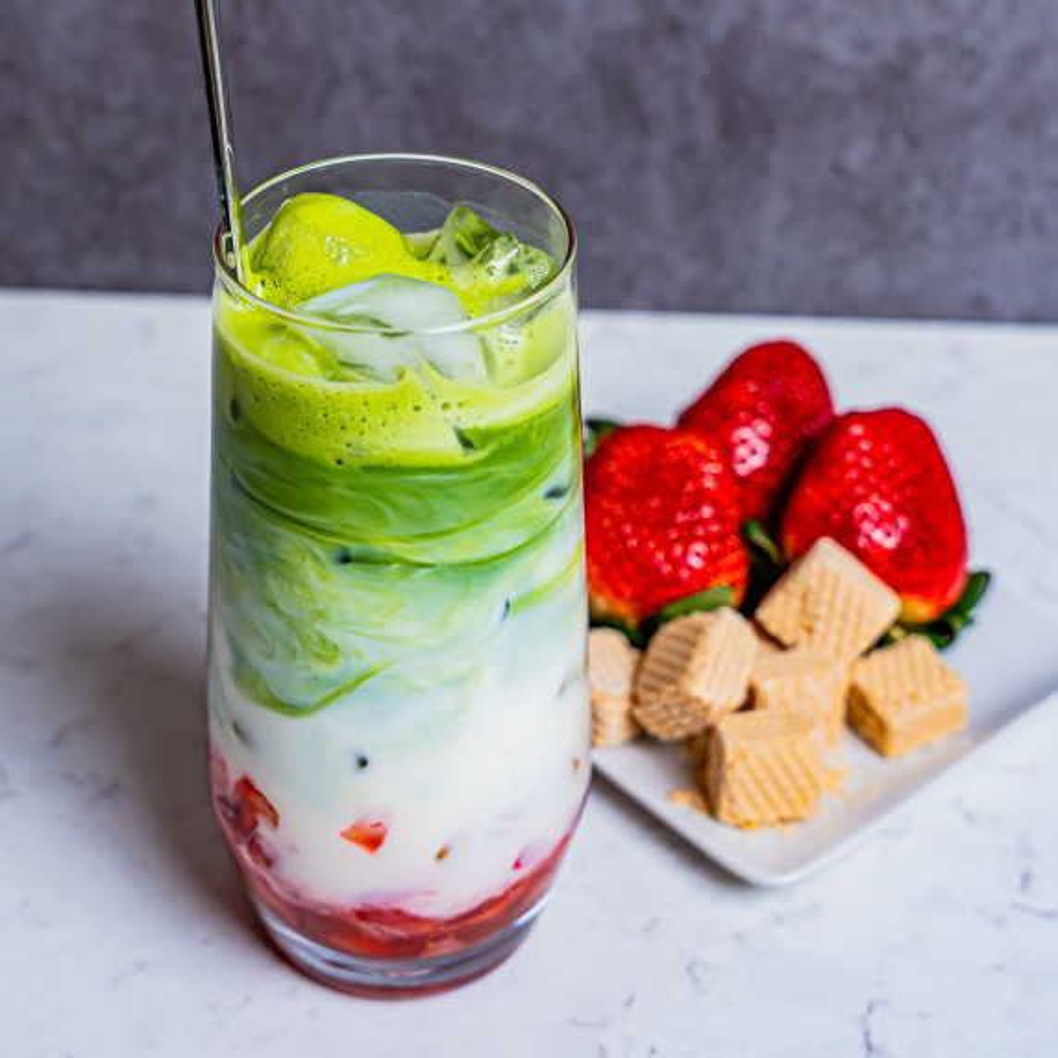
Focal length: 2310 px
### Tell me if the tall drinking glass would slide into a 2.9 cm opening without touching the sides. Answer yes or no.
No

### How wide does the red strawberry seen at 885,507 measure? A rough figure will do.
The red strawberry seen at 885,507 has a width of 4 cm.

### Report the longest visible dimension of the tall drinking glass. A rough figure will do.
The span of the tall drinking glass along its longest direction is 14 cm.

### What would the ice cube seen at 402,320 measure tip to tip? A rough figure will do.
The maximum extent of the ice cube seen at 402,320 is roughly 3 cm.

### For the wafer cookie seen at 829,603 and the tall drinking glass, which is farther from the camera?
Between the wafer cookie seen at 829,603 and the tall drinking glass, the object deeper in the scene is the wafer cookie.

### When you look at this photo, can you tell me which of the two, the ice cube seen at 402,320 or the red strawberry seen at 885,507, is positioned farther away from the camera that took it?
Comparing the ice cube seen at 402,320 with the red strawberry seen at 885,507, the object at greater depth is the red strawberry.

